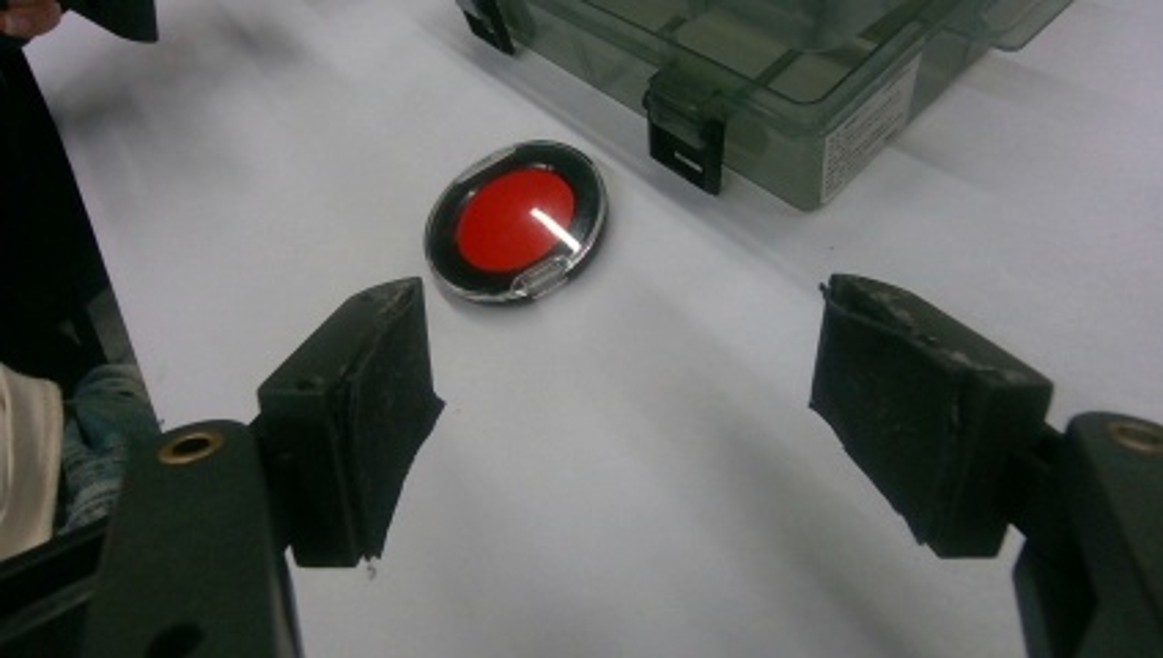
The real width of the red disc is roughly 4.0cm.
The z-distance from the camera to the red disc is 19.2cm.
